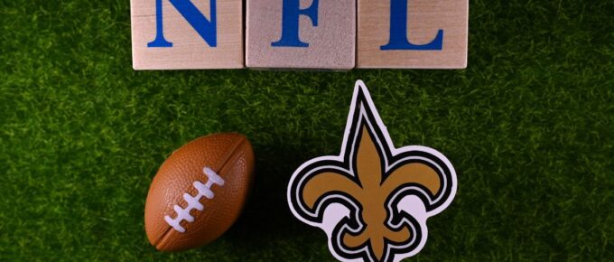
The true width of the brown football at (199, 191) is 0.039 m.
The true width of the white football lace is 0.010 m.
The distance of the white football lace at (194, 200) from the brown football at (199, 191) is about 0.004 m.
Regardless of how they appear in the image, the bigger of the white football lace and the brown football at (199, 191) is the brown football.
